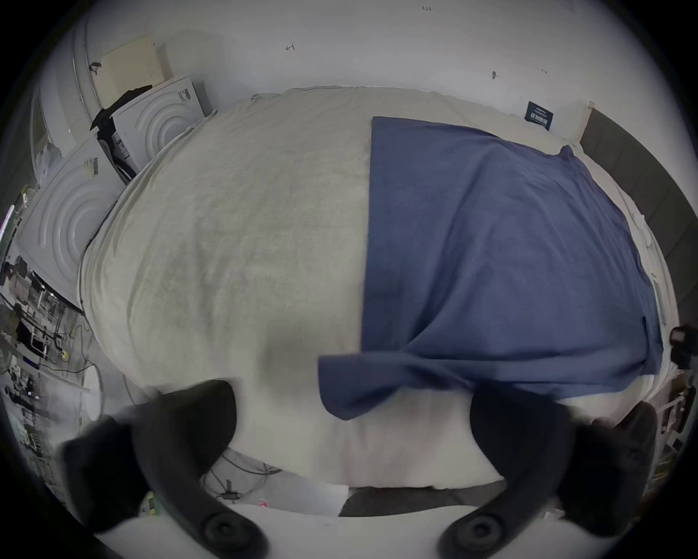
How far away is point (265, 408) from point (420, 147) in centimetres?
37.2

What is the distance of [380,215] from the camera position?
196 millimetres

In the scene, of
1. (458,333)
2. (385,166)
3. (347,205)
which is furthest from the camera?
(385,166)

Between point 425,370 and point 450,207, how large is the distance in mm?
168

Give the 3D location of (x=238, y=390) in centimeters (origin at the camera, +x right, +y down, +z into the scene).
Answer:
(-8.6, 8.6, 13.1)

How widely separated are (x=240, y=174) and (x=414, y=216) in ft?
0.855

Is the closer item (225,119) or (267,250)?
(267,250)

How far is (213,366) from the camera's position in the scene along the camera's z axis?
5.47 inches

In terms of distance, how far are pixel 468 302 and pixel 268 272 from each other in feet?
0.560

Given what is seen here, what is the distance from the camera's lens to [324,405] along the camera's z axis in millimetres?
113

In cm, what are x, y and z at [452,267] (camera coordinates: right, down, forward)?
(8.9, -1.1, 16.5)

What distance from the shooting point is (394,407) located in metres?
0.115

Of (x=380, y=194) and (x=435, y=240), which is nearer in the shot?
(x=435, y=240)

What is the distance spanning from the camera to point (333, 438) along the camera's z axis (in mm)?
116

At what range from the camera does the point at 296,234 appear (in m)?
0.192

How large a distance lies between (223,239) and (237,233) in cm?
1.8

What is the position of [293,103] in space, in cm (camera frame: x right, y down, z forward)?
(-17.8, -56.0, 48.3)

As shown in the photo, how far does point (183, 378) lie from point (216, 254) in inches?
5.12

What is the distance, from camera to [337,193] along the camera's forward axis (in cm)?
21.6

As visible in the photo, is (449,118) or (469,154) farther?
(449,118)

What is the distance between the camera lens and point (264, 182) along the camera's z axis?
0.243 meters

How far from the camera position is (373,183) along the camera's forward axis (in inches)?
8.71

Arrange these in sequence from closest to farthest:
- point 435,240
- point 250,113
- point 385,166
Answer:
point 435,240
point 385,166
point 250,113
